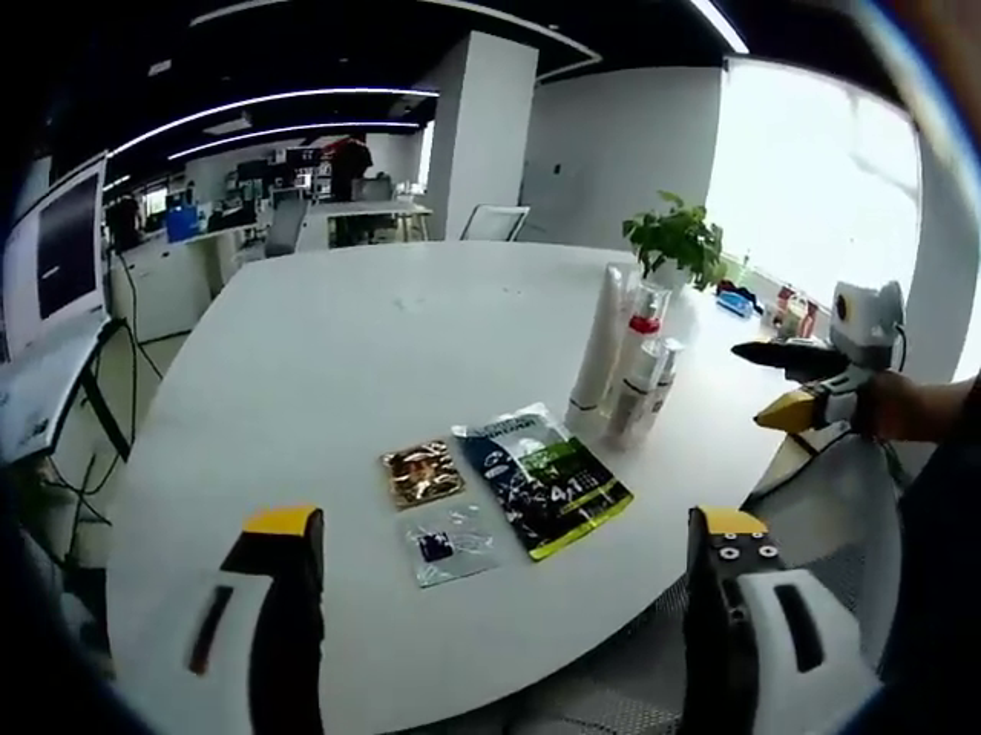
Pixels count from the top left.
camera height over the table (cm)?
23.7cm
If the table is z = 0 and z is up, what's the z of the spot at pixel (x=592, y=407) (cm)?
3.5cm
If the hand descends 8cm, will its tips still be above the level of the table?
Yes
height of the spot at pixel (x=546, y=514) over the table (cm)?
0.0cm
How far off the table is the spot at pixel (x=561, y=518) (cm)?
0.0cm
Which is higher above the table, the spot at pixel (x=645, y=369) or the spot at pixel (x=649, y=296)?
The spot at pixel (x=649, y=296)
